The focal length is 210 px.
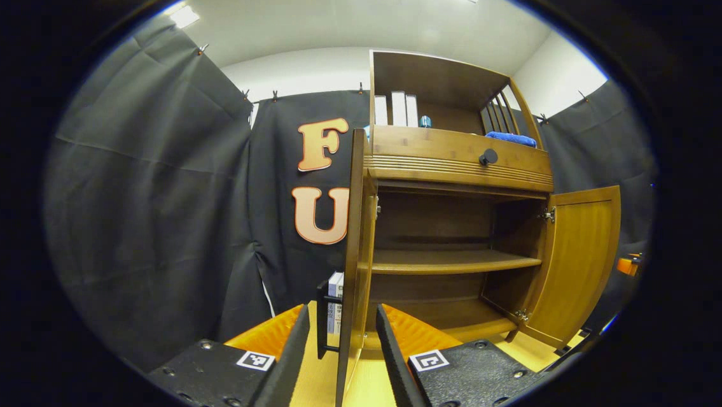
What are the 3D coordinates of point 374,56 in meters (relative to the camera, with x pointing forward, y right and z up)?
(0.526, 0.062, 0.572)

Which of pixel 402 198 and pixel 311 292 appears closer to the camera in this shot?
pixel 402 198

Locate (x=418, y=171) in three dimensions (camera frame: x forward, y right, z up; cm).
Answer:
(39.2, 11.5, 7.2)

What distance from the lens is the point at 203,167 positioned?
63.8 cm

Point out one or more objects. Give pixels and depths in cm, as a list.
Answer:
- cabinet [448, 165]: 39.2 cm

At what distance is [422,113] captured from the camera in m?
0.785

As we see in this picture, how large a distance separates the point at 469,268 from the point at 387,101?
57.0cm

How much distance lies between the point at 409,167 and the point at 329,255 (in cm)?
72.4

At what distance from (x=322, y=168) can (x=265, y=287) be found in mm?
792

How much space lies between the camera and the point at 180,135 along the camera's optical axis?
18.94 inches

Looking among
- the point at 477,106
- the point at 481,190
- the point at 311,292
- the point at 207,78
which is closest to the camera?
the point at 481,190

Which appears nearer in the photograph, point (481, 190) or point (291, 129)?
point (481, 190)

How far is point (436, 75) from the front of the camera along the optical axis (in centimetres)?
59.3

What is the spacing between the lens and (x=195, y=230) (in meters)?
0.588

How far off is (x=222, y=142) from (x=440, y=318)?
1.249 metres

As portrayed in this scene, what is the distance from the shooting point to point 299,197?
3.189 ft

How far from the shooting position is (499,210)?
26.99 inches

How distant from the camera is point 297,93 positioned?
1.081 meters
